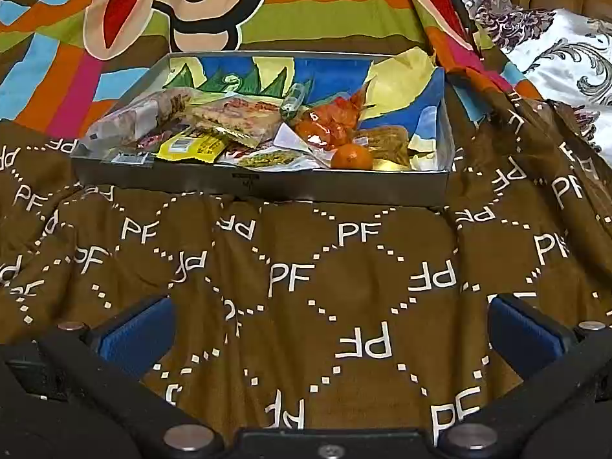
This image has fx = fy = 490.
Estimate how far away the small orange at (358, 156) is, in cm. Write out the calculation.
Actual size ≈ 3.2 cm
Endpoints: (333, 155), (373, 157)
Apparent size = √((373 - 333)² + (157 - 155)²) = 40 px
Distance from the camera = focal length × actual size / apparent size = 490 × 3.2 / 40 = 39.2 cm
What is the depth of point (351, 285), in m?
0.311
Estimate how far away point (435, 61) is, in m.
0.553
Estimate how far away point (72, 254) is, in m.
0.316
